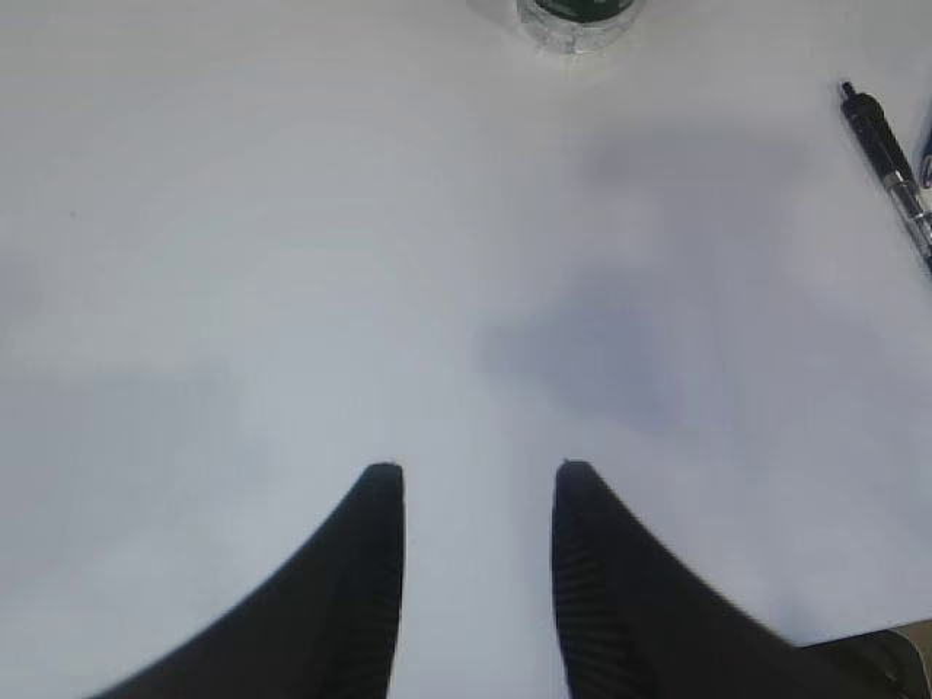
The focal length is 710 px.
Question: Must the jaws be moved left so they line up with the pen at (x=862, y=109)? (Y/N)
Answer: N.

Question: As seen by the hand camera, should the hand move up or down to line up on the pen at (x=862, y=109)?
Answer: up

Question: What's the forward offset of the pen at (x=862, y=109) from the fingertips along the tool axis (centimeters)? Digits only.
Answer: 26.5

